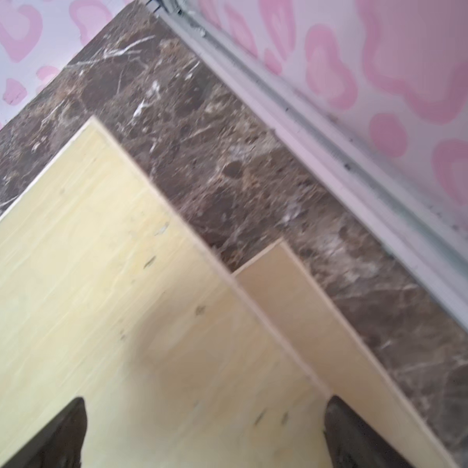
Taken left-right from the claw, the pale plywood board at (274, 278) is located 4.2cm right.
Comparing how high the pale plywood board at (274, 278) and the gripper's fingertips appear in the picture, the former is higher.
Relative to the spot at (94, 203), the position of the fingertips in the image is lower.
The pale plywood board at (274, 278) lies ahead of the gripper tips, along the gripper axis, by 6.9cm.
